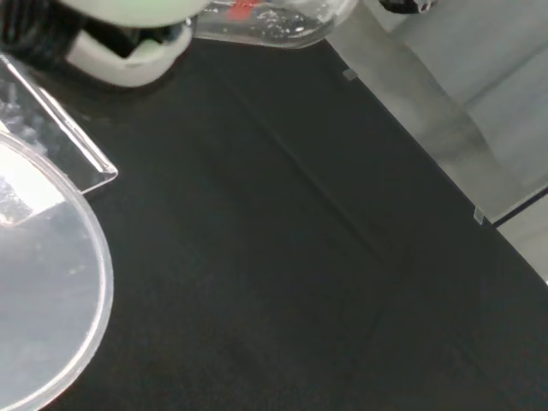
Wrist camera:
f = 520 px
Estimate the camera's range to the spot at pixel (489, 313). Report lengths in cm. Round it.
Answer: 62 cm
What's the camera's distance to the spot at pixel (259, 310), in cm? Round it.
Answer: 40 cm
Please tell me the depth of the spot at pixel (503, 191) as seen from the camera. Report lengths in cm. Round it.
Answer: 110 cm
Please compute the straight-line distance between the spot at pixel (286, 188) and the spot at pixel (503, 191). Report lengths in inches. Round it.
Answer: 29 in
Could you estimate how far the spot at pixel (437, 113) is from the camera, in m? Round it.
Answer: 1.06 m
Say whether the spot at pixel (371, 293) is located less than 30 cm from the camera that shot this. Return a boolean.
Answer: False
